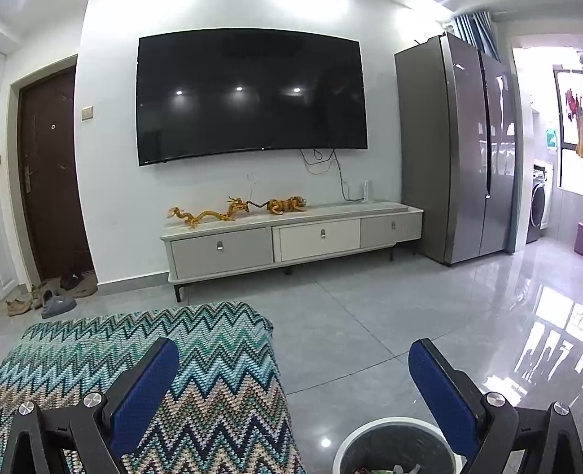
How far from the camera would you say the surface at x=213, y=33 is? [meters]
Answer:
That's 1.384 m.
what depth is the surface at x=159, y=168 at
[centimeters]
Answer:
It's roughly 156.6 cm from the lens.
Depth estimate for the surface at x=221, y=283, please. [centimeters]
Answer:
About 173.8 cm.
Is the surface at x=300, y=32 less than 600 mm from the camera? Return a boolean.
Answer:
False
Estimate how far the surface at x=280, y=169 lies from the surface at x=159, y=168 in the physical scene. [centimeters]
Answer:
Close to 79.7 cm.
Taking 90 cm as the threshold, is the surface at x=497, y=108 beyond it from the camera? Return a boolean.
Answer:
True
